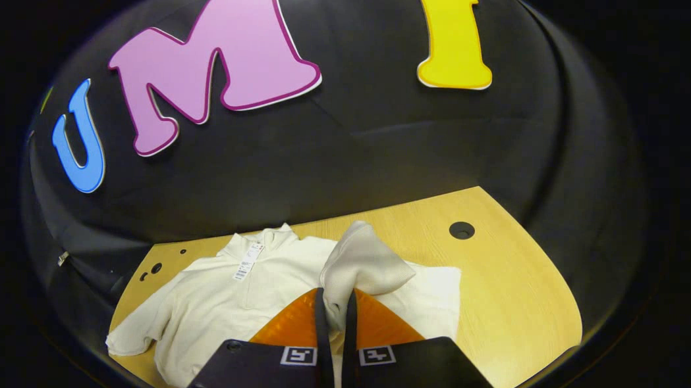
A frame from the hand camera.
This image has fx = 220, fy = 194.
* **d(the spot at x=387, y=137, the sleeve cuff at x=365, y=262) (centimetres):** 26.7
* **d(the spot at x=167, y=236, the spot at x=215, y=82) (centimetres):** 54.6
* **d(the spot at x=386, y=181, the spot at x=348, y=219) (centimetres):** 13.8
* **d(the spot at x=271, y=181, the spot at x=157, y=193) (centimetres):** 28.2
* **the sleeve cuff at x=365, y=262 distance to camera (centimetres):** 15.7
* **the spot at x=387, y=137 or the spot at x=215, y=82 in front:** spot at x=215, y=82
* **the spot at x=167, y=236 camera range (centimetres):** 46.5
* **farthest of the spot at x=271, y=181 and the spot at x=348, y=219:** spot at x=348, y=219
